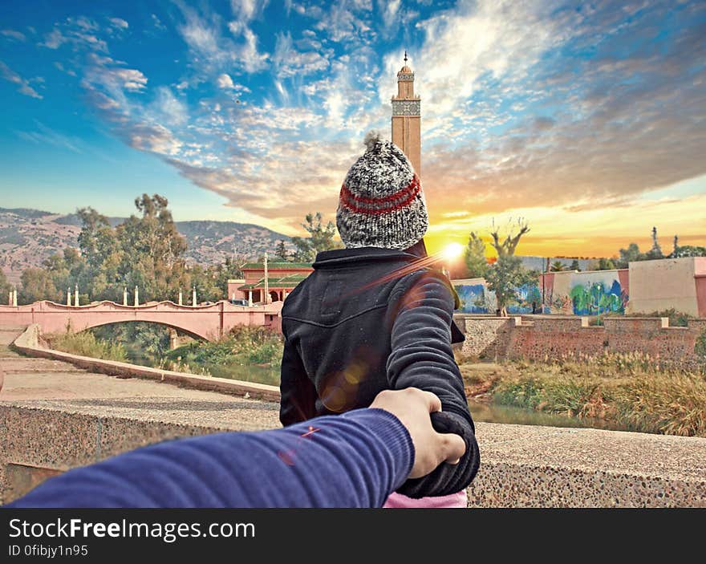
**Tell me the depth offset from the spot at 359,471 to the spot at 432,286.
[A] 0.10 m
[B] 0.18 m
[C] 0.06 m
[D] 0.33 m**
D

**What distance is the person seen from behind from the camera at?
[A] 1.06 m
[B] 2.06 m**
B

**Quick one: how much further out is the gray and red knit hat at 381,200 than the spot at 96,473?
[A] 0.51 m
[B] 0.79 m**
A

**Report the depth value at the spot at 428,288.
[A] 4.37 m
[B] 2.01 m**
B

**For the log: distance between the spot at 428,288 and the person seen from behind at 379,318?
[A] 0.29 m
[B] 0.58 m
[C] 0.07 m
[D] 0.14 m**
D

